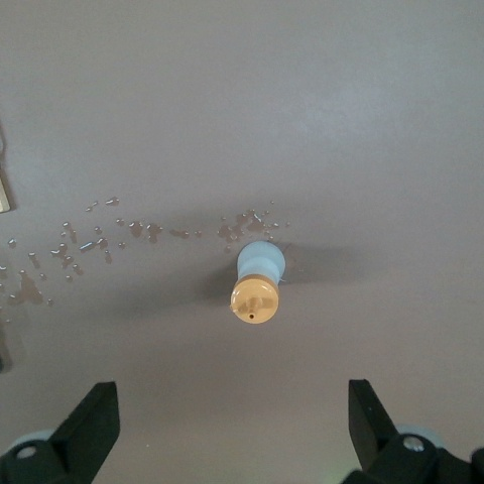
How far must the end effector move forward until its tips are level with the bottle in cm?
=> Approx. 33.8 cm.
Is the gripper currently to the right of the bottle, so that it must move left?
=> No.
